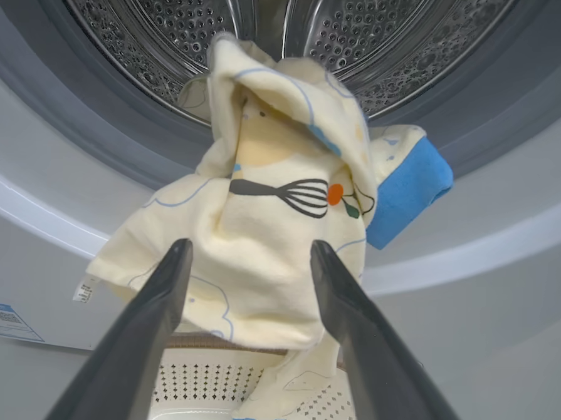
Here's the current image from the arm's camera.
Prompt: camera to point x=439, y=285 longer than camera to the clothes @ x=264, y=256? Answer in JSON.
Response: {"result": true}

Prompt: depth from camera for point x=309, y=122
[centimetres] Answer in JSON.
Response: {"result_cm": 13.3}

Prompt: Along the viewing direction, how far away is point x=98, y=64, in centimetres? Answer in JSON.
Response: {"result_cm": 19.6}

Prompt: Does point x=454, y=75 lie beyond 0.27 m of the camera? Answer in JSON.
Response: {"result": false}

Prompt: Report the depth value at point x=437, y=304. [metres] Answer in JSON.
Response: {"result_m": 0.265}

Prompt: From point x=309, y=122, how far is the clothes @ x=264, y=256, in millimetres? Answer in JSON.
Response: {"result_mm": 65}

